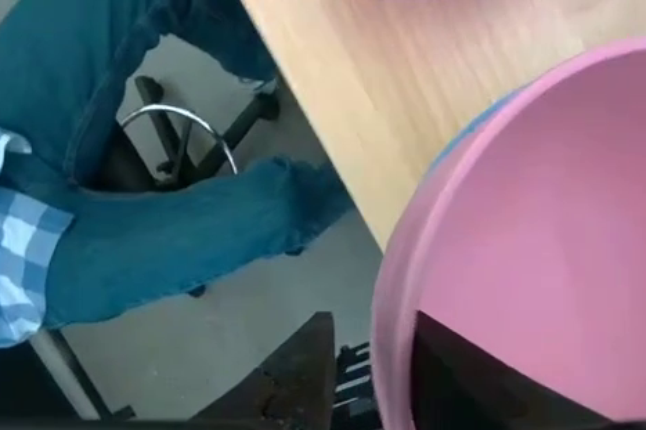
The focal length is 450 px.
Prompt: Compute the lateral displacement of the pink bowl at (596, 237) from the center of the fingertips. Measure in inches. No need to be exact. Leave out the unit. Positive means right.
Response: 3

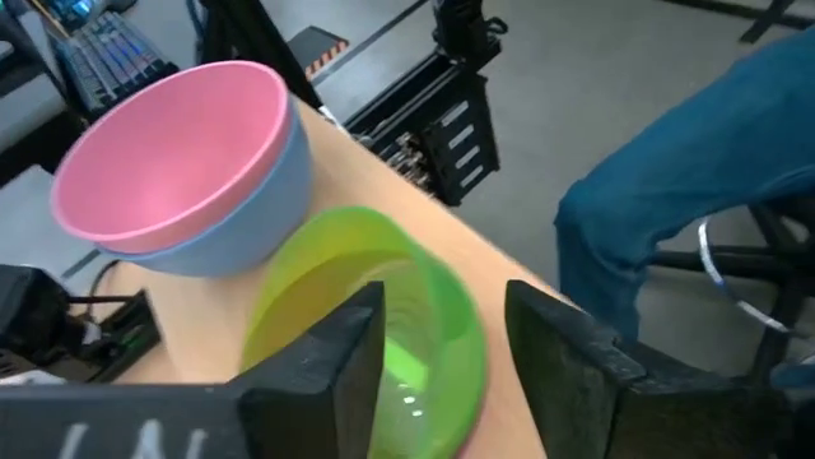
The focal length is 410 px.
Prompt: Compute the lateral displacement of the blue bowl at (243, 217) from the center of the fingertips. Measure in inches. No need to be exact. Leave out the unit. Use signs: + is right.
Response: -4

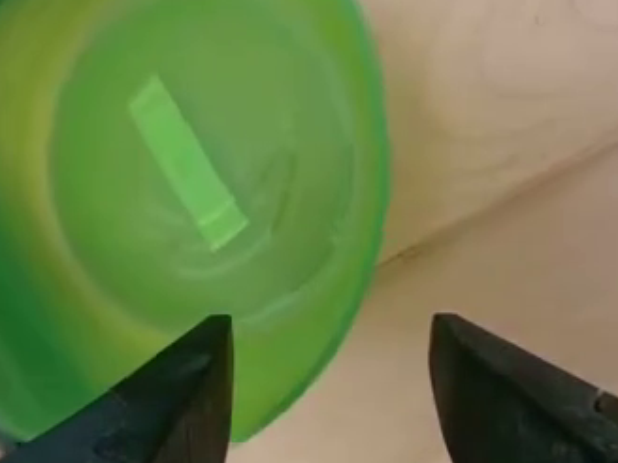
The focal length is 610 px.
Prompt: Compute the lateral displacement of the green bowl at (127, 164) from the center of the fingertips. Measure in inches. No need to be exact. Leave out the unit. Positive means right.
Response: -2

